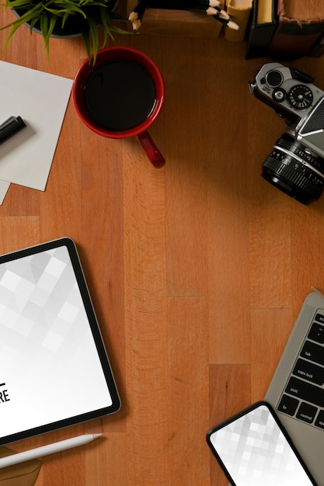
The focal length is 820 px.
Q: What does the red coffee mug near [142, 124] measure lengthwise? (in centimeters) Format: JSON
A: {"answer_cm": 12.2}
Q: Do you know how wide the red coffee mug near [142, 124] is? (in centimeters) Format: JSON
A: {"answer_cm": 8.5}
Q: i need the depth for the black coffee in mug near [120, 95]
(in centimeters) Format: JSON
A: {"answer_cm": 78.7}
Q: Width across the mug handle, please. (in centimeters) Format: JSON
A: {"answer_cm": 1.1}
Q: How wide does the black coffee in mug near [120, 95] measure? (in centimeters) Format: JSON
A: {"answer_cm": 6.9}
